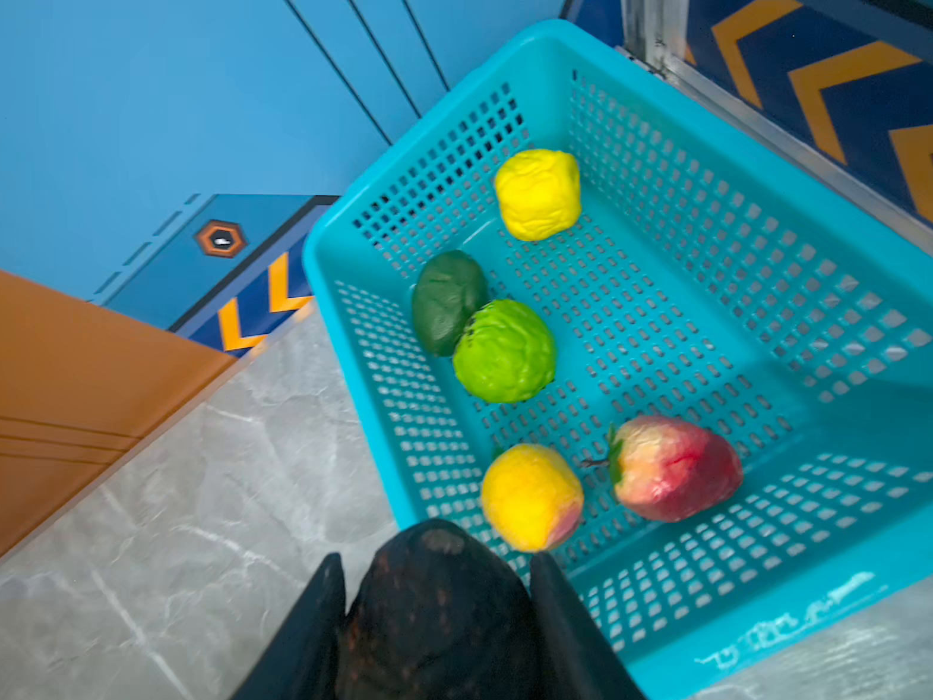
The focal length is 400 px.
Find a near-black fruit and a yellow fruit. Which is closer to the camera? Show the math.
Near-black fruit: at (433, 616), depth ≈ 6.9 cm
Yellow fruit: at (537, 194), depth ≈ 30.5 cm
Comparison: 6.9 < 30.5
Closer to the camera: near-black fruit
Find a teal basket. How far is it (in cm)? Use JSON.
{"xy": [807, 616], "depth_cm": 14.6}
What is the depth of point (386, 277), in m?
0.388
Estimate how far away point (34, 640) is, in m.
0.519
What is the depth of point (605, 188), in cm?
32.5
